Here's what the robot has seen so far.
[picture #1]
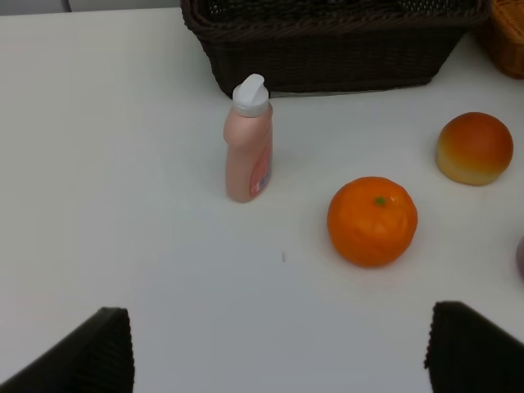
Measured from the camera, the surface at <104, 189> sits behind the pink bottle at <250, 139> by 62 millimetres.
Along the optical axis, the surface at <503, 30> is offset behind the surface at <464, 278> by 115 millimetres.
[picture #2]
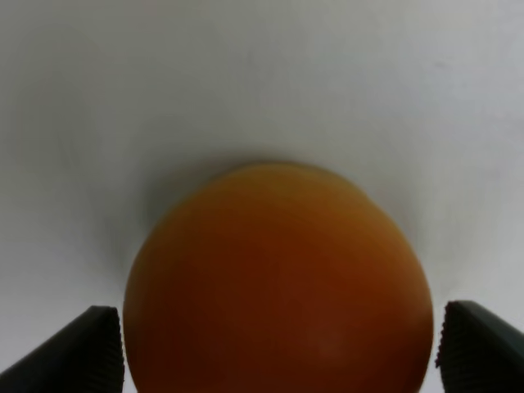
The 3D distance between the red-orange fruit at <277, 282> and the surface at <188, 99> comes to 47 millimetres.
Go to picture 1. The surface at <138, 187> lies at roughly 459 millimetres from the camera.
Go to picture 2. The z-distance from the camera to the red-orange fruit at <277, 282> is 91 millimetres.
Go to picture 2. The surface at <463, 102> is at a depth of 112 millimetres.
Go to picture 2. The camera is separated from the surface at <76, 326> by 101 millimetres.
